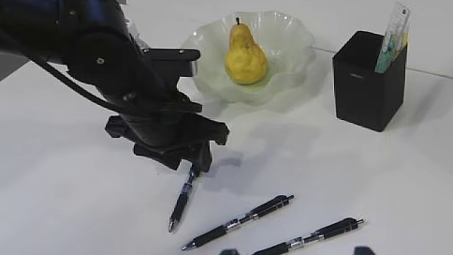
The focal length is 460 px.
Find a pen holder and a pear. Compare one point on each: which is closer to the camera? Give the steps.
Pen holder: pixel (370, 97), depth ≈ 59.9 cm
Pear: pixel (247, 65), depth ≈ 70.7 cm
Comparison: 59.9 < 70.7
Closer to the camera: pen holder
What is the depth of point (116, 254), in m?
0.558
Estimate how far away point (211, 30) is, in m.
0.779
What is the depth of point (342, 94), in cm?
62.7
